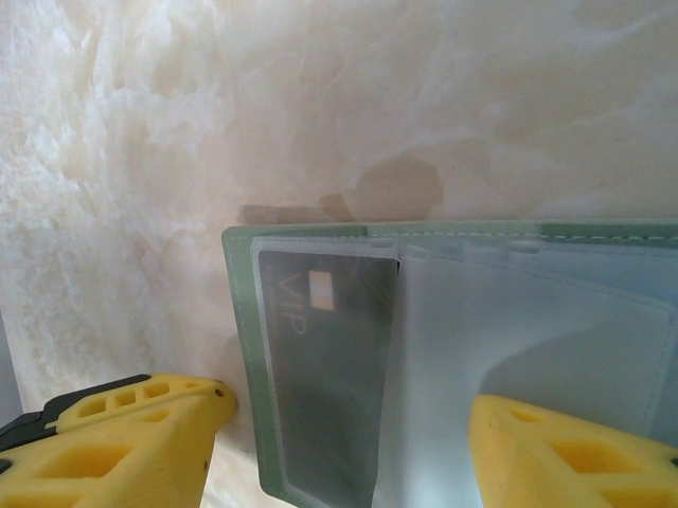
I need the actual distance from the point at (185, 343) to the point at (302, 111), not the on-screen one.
Roughly 12.7 centimetres
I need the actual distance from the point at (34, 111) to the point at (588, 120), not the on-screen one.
Roughly 32.3 centimetres
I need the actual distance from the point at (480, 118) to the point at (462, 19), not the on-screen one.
Roughly 2.2 centimetres
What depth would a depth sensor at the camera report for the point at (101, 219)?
Roughly 23.5 centimetres
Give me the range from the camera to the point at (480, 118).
Roughly 9.1 centimetres
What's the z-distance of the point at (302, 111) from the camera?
Roughly 12.4 centimetres
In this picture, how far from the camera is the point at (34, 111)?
Roughly 27.2 centimetres
